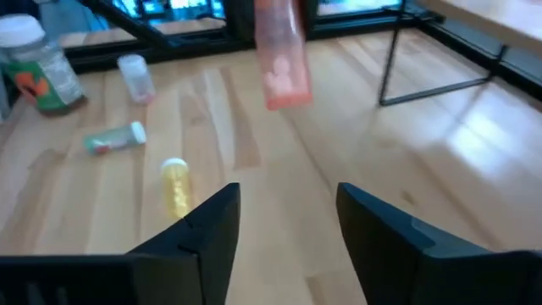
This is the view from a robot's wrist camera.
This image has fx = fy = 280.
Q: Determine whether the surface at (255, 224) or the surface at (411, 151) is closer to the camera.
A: The surface at (255, 224)
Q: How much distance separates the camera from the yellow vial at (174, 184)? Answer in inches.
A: 11.0 inches
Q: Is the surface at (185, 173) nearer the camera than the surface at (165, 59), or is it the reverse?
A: The surface at (185, 173)
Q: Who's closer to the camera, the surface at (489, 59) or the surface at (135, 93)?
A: The surface at (135, 93)
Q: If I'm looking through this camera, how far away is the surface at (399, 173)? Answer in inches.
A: 11.7 inches
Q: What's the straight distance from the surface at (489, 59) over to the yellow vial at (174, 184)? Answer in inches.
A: 20.3 inches
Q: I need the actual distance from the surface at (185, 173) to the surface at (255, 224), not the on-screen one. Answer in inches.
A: 3.7 inches
